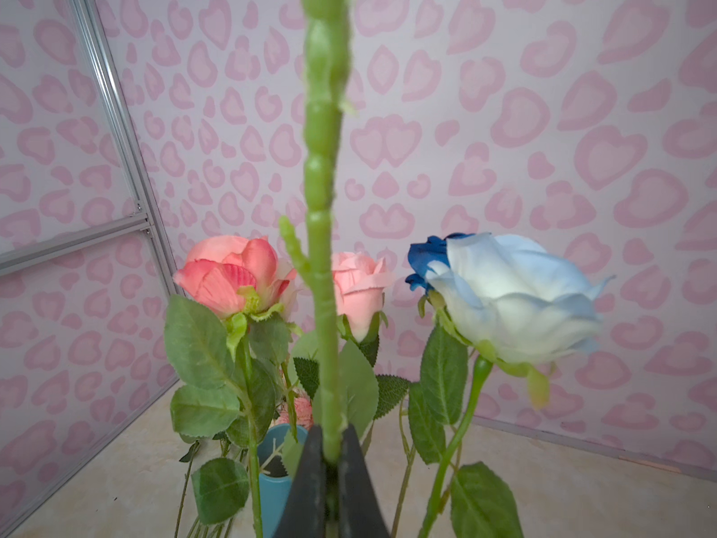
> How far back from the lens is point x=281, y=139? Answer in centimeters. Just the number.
57.0
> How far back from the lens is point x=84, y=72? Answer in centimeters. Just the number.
57.9
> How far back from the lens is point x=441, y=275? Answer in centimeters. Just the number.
14.6
